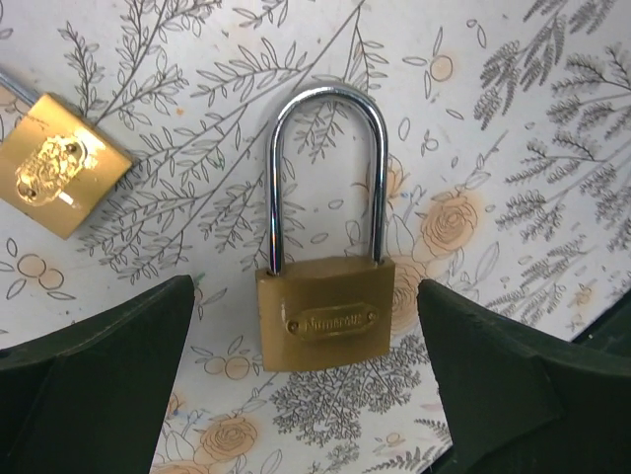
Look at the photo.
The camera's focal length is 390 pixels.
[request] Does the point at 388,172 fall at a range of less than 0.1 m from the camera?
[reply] No.
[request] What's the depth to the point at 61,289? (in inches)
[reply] 5.7 in.
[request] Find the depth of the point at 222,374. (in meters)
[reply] 0.175 m.
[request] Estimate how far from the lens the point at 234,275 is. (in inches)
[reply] 6.2 in.
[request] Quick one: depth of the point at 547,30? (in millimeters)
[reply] 148 mm.
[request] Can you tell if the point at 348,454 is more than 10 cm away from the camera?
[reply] Yes.
